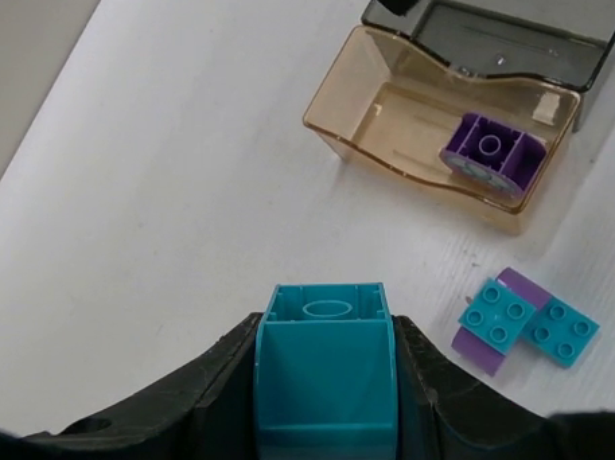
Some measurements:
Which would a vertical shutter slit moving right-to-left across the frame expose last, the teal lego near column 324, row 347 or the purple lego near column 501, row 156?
the teal lego

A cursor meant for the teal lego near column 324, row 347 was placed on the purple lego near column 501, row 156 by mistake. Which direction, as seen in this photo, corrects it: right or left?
left

